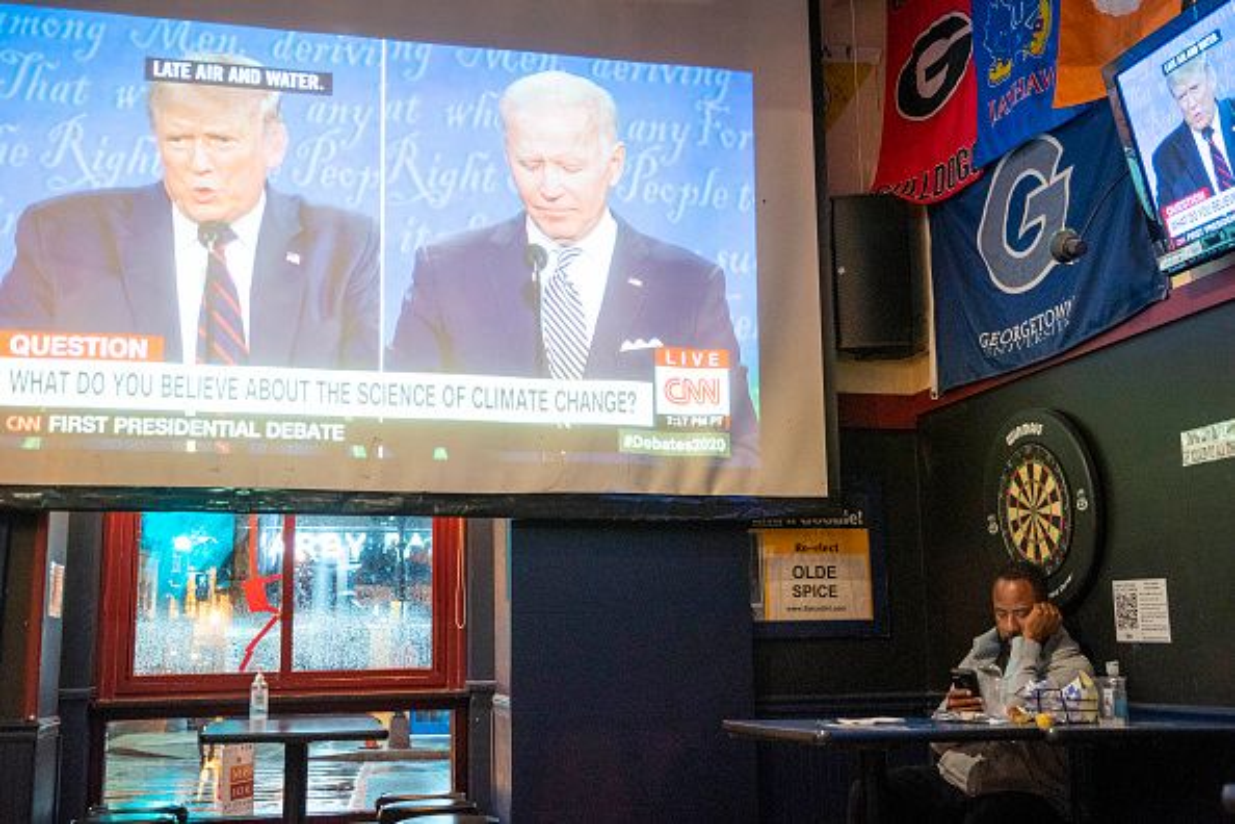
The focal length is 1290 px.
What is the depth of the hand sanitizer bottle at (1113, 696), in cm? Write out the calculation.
Opposite edges: (1111, 660), (1115, 724)
Physical size ≈ 18.0 cm
Apparent size = √((1115 - 1111)² + (724 - 660)²) = 64 px
Depth = focal length × physical size / apparent size = 1290 × 18.0 / 64 = 362.8 cm
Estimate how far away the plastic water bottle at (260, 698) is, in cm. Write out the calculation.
Opposite edges: (260, 671), (258, 719)
Physical size ≈ 20.6 cm
Apparent size = √((260 - 258)² + (719 - 671)²) = 48 px
Depth = focal length × physical size / apparent size = 1290 × 20.6 / 48 = 553.6 cm
